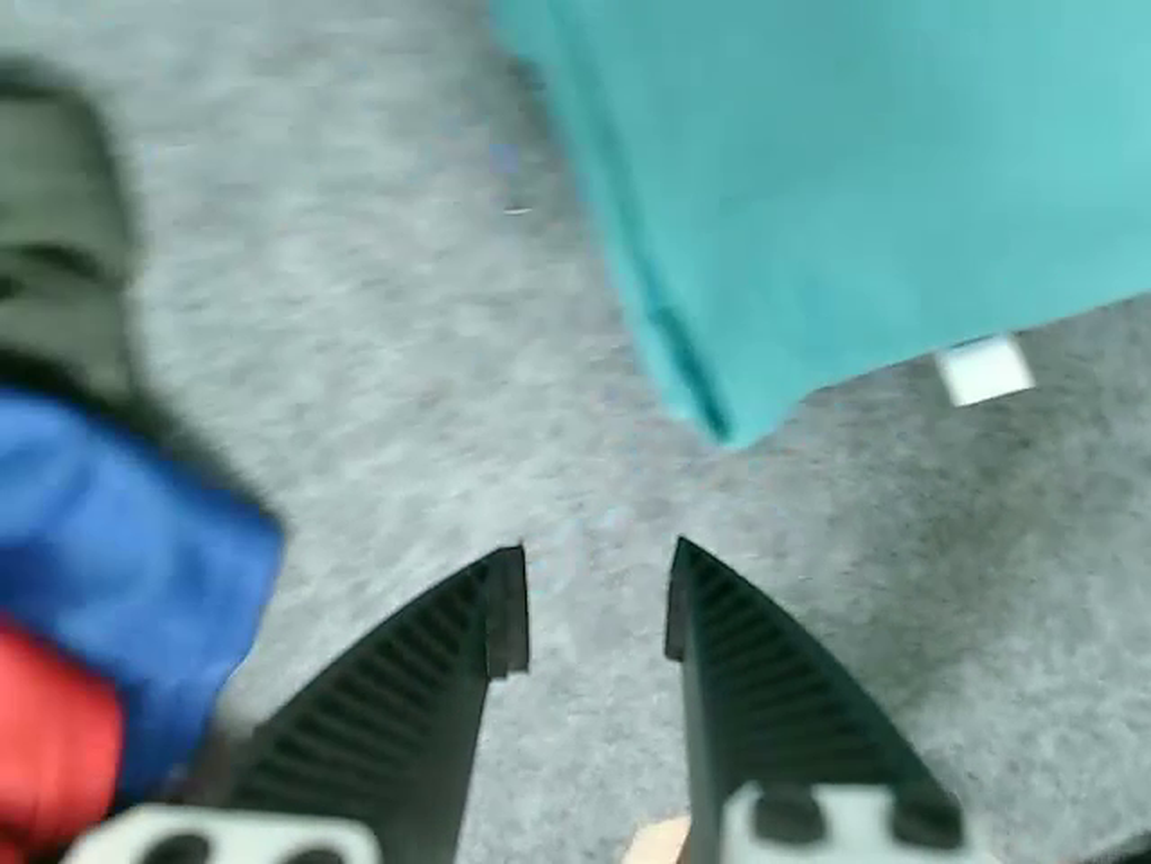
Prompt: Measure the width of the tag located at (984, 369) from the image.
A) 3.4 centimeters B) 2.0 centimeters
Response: B

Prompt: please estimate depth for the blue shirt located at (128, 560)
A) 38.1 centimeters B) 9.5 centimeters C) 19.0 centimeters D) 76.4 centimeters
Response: C

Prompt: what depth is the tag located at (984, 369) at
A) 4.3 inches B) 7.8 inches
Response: B

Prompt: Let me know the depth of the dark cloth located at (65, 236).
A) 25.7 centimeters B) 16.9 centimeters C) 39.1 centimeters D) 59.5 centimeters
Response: B

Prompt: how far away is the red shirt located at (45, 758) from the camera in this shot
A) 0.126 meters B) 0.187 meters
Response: B

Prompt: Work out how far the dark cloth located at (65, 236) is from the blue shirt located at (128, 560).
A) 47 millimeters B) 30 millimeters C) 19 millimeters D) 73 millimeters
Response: D

